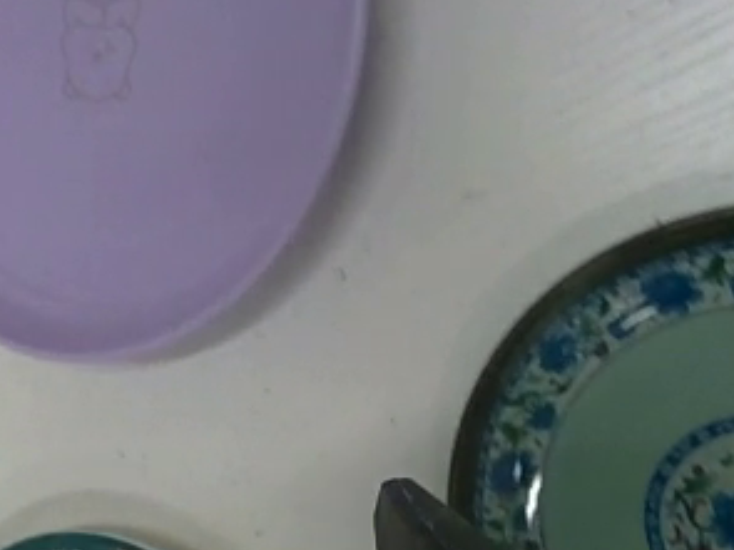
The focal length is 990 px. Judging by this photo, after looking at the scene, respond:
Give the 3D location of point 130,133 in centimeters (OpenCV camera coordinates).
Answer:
(-7.5, -4.5, 30.9)

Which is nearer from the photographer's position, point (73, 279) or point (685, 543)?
point (685, 543)

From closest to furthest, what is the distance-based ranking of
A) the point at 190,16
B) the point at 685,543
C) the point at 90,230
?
the point at 685,543 < the point at 190,16 < the point at 90,230

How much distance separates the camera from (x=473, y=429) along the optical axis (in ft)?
0.837

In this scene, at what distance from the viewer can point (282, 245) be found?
27.8 cm

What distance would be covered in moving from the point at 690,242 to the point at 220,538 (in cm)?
16.5

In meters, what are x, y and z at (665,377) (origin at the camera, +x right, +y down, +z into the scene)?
(0.071, 0.025, 0.247)

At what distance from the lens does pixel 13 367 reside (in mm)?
336

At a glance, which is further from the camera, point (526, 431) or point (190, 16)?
point (190, 16)

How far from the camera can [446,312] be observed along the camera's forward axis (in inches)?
10.75

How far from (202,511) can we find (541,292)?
0.128m

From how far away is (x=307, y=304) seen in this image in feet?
0.949

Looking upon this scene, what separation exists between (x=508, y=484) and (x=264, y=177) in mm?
111

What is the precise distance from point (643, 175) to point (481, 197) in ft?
0.130

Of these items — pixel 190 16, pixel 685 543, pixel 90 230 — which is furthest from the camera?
pixel 90 230

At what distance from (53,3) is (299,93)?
96mm

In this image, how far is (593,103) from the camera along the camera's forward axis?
25.5cm

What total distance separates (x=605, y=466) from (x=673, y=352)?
0.033 metres

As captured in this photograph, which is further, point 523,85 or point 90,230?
point 90,230

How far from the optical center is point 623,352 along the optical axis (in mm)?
249

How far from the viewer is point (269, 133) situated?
0.951ft

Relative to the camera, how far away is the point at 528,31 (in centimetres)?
26.0

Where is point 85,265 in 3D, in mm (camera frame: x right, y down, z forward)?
(-93, -4, 320)
